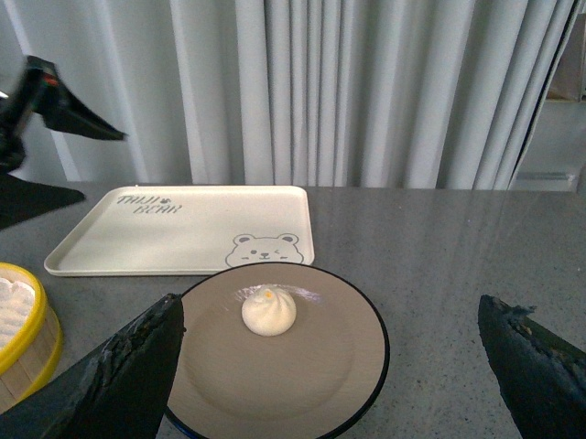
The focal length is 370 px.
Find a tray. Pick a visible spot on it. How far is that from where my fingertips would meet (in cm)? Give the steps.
Where the fingertips would meet: at (321, 305), depth ≈ 10.0 cm
Tray: at (143, 230), depth ≈ 59.7 cm
Ahead = object depth − fingertip depth = 59.7 − 10.0 = 49.7 cm
Right of the fingertips ≈ -25.4 cm
Down from the fingertips ≈ -1.1 cm
Straight-line distance = √(ahead² + right² + down²) = √(49.7² + (-25.4)² + (-1.1)²) = 55.8 cm
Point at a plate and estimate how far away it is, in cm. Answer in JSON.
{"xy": [306, 381], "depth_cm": 33.8}
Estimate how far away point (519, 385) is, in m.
0.08
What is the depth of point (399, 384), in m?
0.35
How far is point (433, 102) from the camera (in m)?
0.66
